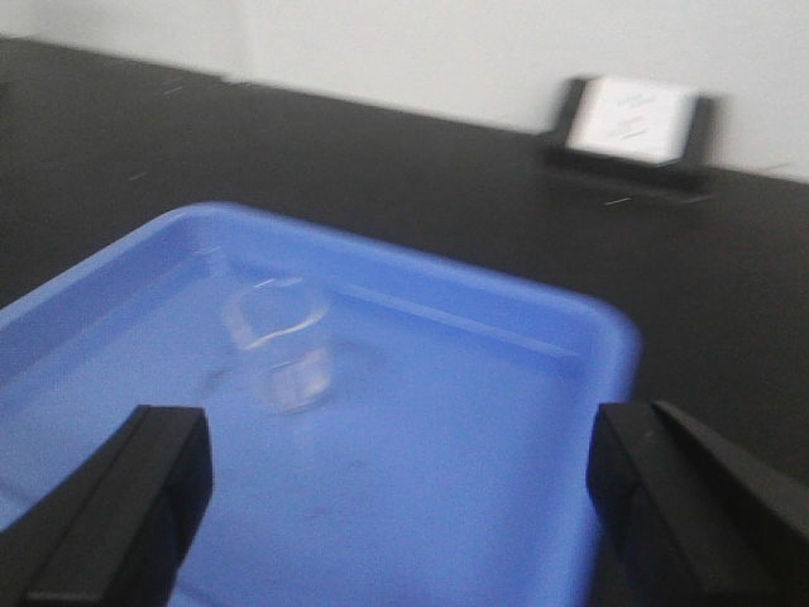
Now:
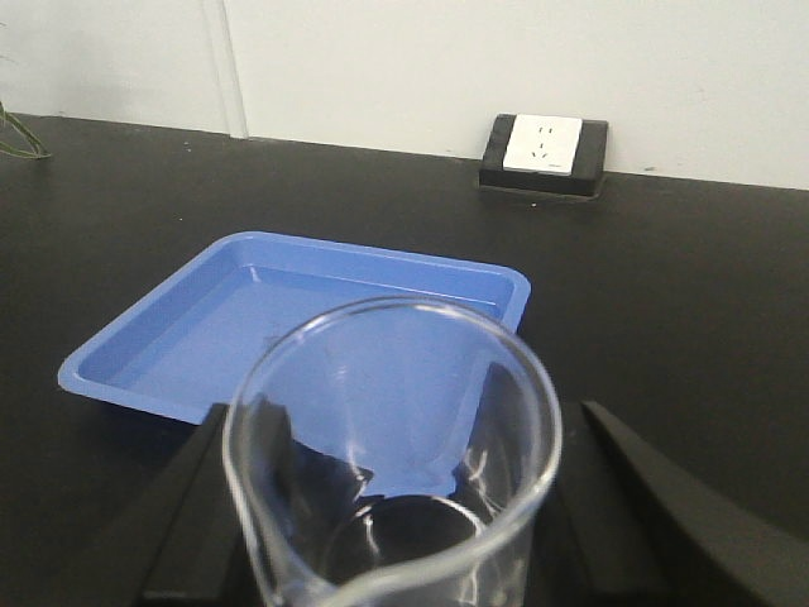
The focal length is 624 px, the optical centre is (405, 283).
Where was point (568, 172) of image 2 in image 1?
[663, 162]
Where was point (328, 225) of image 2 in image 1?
[331, 204]
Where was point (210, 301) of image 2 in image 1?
[144, 302]
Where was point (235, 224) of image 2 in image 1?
[208, 191]
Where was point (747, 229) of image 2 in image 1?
out of view
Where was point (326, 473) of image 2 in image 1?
out of view
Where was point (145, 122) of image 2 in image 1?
[131, 53]
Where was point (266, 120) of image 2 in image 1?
[273, 62]
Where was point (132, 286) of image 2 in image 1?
[42, 267]
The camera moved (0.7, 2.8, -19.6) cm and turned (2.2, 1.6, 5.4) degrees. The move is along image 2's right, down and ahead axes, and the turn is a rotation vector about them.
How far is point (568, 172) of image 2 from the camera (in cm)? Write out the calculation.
In image 1: (663, 162)
Lens distortion: small
With the camera's turn undone = (663, 162) rotated by (-2.2, -1.6, -5.4) degrees = (630, 165)
Parallax in x = 630 - 568 = 62 px
Pixels from centre = 630 - 405 = 225 px
Depth = (focal length * move right - pixels from centre * move ahead) / parallax = (624 * 0.7 - 225 * (-19.6)) / 62 = (436.8 - (-4410)) / 62 = 4846.8 / 62 = 78.2 cm
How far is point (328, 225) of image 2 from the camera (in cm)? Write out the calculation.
In image 1: (331, 204)
Lens distortion: small
With the camera's turn undone = (331, 204) rotated by (-2.2, -1.6, -5.4) degrees = (308, 236)
Parallax in x = 308 - 328 = -20 px
Pixels from centre = 308 - 405 = -97 px
Depth = (focal length * move right - pixels from centre * move ahead) / parallax = (624 * 0.7 - (-97) * (-19.6)) / (-20) = (436.8 - 1901.2) / (-20) = -1464.4 / (-20) = 73.2 cm
